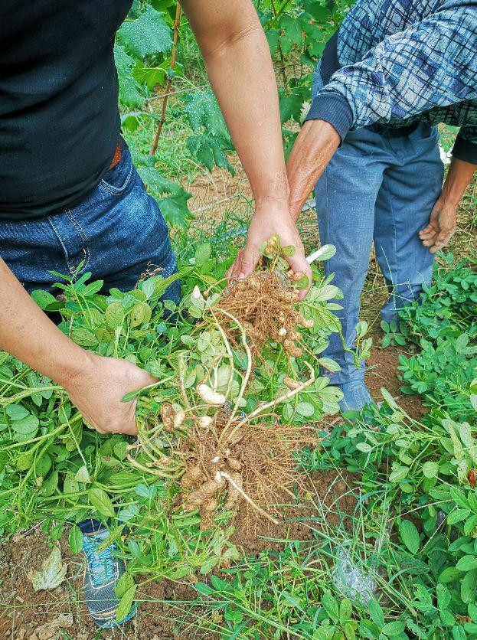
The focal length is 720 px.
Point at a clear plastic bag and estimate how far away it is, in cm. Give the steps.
Position in the image: (352, 579)
Opposite edges: (337, 553), (368, 601)
Size in pixels = sqrt((368 - 337)^2 + (601 - 553)^2) = 57 px
Actual size: about 12.5 cm
Distance from the camera = focal length * actual size / size in pixels = 720 * 12.5 / 57 = 157.9 cm
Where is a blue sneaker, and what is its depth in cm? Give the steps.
Position in the image: (102, 579)
Opposite edges: (89, 520), (109, 628)
Size in pixels = sqrt((109 - 89)^2 + (628 - 520)^2) = 110 px
Actual size: about 24.4 cm
Distance from the camera = focal length * actual size / size in pixels = 720 * 24.4 / 110 = 159.7 cm
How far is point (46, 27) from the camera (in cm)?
111.9
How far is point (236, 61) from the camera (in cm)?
131.9
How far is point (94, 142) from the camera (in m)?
1.279
